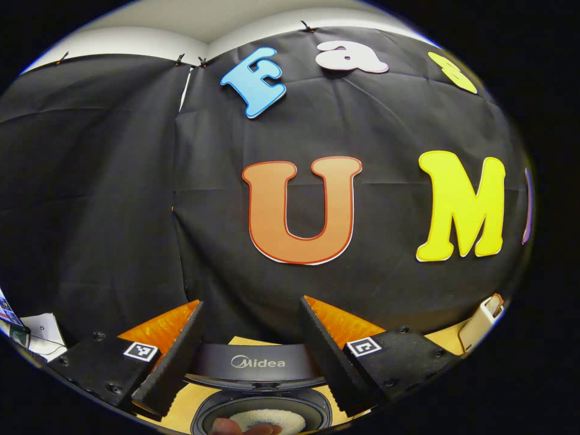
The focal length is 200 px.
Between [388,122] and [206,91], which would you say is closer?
[388,122]

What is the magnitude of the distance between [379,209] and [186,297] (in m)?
0.701

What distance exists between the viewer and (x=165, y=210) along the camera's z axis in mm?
544

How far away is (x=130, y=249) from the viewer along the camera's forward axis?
1.445 ft

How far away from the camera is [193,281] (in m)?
0.582

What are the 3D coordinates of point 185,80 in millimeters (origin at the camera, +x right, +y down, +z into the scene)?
(-422, -713, 551)

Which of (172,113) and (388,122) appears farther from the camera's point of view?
(172,113)

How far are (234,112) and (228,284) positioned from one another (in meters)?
0.652

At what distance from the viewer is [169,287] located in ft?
1.736

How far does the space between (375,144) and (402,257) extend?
12.18 inches

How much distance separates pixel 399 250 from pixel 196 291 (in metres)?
0.665

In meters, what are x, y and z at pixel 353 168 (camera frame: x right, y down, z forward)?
(0.158, -0.134, 0.439)

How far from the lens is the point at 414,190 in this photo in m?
0.378

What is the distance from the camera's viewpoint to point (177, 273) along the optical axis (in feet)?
1.839

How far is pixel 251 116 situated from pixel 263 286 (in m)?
0.584

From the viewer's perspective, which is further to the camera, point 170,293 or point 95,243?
point 170,293

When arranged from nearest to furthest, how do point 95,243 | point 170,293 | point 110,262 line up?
point 95,243
point 110,262
point 170,293

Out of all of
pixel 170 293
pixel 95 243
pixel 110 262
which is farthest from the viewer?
pixel 170 293

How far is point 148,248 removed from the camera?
0.490 metres

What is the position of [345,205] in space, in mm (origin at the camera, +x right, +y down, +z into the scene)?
(137, -34, 452)

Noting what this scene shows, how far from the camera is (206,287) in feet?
1.956

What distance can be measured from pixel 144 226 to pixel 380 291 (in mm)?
727

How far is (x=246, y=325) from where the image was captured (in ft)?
1.879
